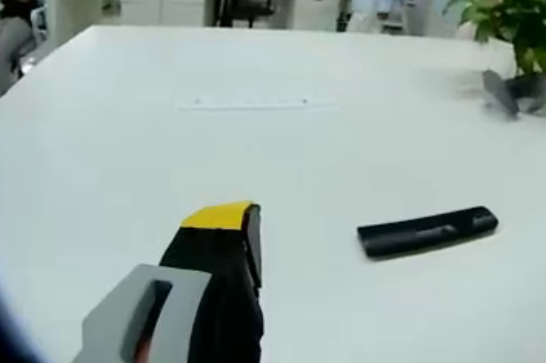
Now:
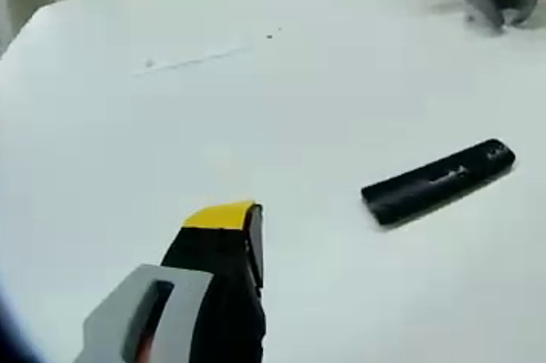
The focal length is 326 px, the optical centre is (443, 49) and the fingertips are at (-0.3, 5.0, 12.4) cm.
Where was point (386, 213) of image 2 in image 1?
[378, 251]
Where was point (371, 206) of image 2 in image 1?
[365, 244]
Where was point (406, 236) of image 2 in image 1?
[395, 274]
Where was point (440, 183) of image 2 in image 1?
[429, 235]
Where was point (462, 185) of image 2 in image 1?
[448, 238]
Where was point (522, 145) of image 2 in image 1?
[510, 214]
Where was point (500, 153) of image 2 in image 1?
[485, 218]
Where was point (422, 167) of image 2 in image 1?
[414, 219]
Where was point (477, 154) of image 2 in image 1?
[464, 216]
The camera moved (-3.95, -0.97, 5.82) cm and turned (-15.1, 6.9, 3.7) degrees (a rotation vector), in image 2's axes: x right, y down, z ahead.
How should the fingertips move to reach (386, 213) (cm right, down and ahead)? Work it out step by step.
Same point in image 1: (378, 251)
Lens distortion: too large to triangulate
Depth by eye: about 22.3 cm
Right of the camera: about -4.3 cm
Down from the camera: about 12.4 cm
Offset = (right, down, depth) - fingertips = (-4.3, 12.4, 22.3) - (-0.3, 5.0, 12.4) = (-4.0, 7.4, 9.9) cm
If I closed now, would that point be between the fingertips? no
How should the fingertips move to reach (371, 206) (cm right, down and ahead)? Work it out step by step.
Same point in image 1: (365, 244)
Lens distortion: too large to triangulate
Depth by eye: about 22.4 cm
Right of the camera: about -5.5 cm
Down from the camera: about 12.0 cm
Offset = (right, down, depth) - fingertips = (-5.5, 12.0, 22.4) - (-0.3, 5.0, 12.4) = (-5.2, 7.0, 10.0) cm
If I closed now, would that point be between the fingertips? no
